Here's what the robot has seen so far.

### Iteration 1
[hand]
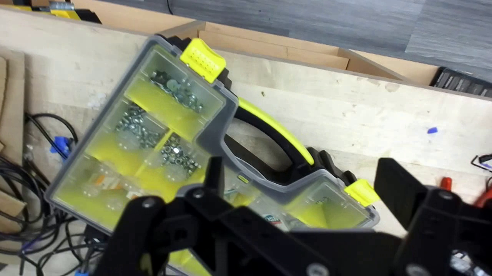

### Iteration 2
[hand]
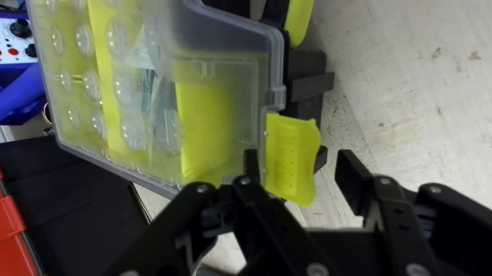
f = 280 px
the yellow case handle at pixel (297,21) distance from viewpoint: 186 mm
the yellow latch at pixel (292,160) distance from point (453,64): 141 mm
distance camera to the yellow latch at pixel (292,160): 153 mm
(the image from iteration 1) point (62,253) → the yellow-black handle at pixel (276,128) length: 557 mm
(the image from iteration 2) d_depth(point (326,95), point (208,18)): 79 mm
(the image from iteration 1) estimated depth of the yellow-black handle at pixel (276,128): 418 mm
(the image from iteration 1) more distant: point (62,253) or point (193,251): Point (62,253)
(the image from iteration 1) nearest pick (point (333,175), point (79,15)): Point (333,175)
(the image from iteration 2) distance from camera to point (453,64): 196 mm
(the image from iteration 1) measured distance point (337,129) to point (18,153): 564 mm
